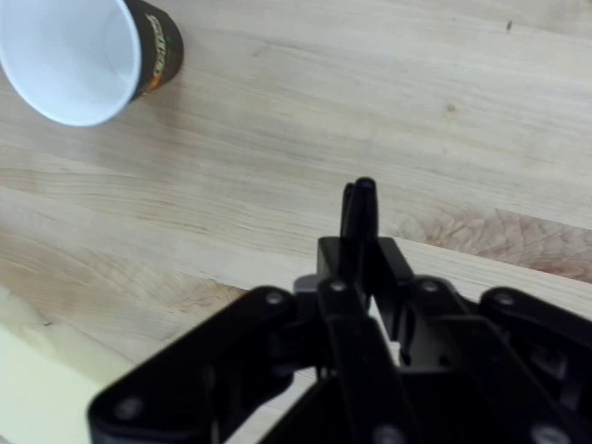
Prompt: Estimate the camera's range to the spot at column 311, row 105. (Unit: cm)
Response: Close to 35.1 centimetres.

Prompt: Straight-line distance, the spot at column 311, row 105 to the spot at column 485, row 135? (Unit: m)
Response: Roughly 0.131 metres.

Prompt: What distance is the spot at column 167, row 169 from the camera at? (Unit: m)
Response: It's about 0.386 metres away.

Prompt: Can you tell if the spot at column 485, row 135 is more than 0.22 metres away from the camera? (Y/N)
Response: Y

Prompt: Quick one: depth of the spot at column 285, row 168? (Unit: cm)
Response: Depth: 37.1 centimetres.

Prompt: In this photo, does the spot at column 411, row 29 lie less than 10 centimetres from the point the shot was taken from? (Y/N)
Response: N

